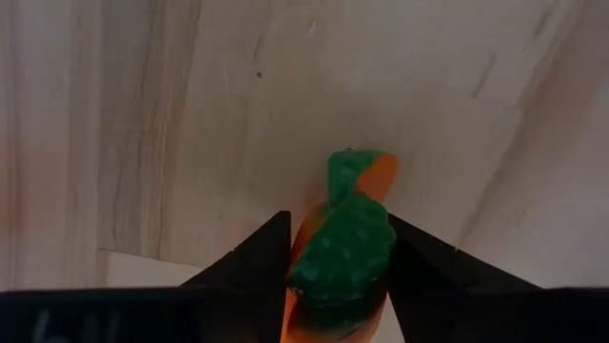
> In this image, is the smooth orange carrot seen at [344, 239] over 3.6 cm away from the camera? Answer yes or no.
yes
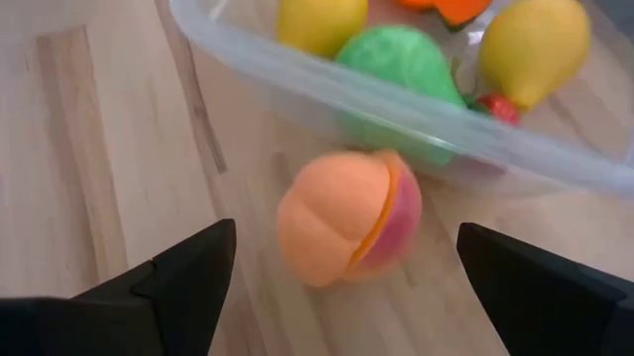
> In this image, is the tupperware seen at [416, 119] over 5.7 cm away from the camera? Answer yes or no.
yes
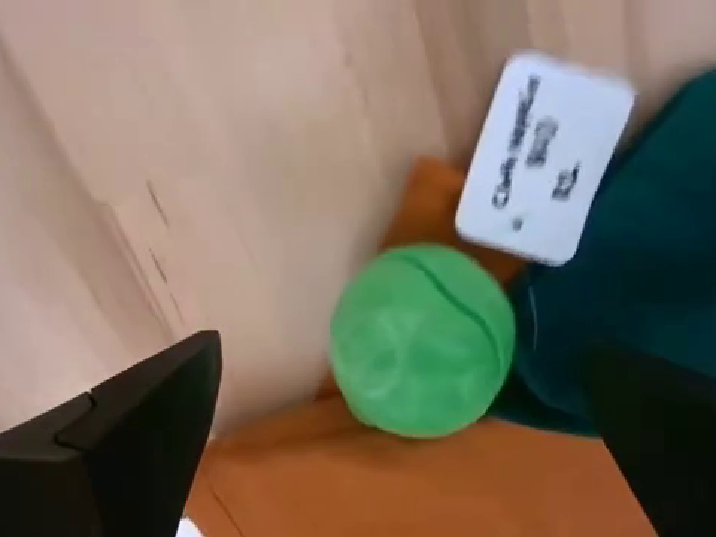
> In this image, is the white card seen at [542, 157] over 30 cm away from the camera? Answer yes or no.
no
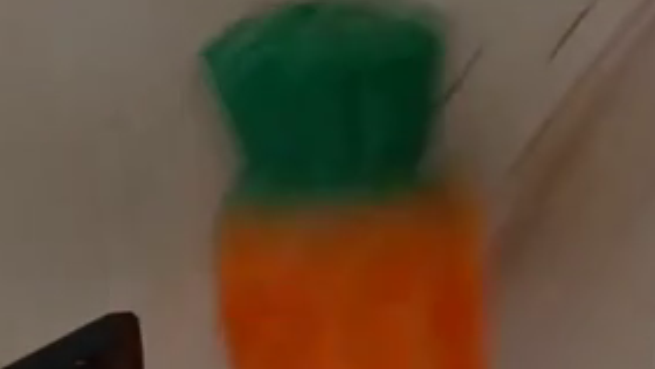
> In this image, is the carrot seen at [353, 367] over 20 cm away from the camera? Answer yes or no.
no
